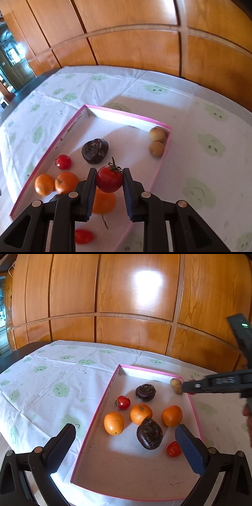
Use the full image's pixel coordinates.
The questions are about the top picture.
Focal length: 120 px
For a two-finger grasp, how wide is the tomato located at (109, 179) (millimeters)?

About 29 mm.

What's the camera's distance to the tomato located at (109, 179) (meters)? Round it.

About 0.10 m.

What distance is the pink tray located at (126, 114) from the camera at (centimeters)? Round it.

Roughly 22 cm from the viewpoint.

